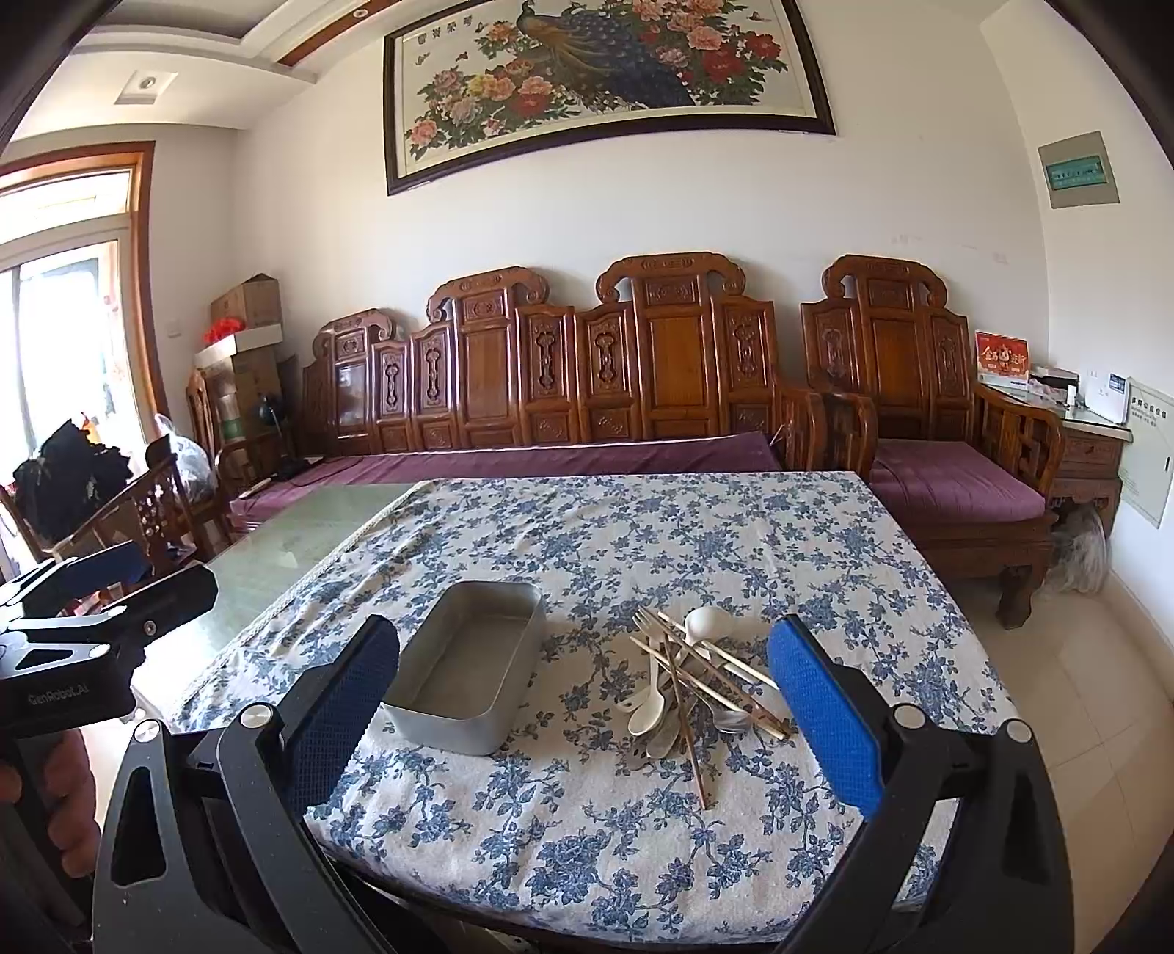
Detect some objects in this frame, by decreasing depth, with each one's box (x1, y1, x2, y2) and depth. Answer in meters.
1. cardboard box: [210, 274, 282, 328]; 1.677 m
2. cardboard box: [202, 346, 282, 441]; 1.589 m
3. cardboard box: [194, 325, 283, 370]; 1.523 m
4. carved wooden sofa: [218, 252, 825, 487]; 1.475 m
5. carved wooden armchair: [802, 255, 1063, 628]; 0.948 m
6. white plastic spoon: [684, 605, 734, 645]; 0.442 m
7. gray metal rectangular container: [384, 581, 544, 755]; 0.438 m
8. metal spoon: [628, 654, 666, 737]; 0.371 m
9. metal spoon: [647, 696, 696, 760]; 0.349 m
10. metal spoon: [701, 698, 753, 735]; 0.345 m
11. blue floral tablecloth: [172, 473, 1015, 944]; 0.280 m

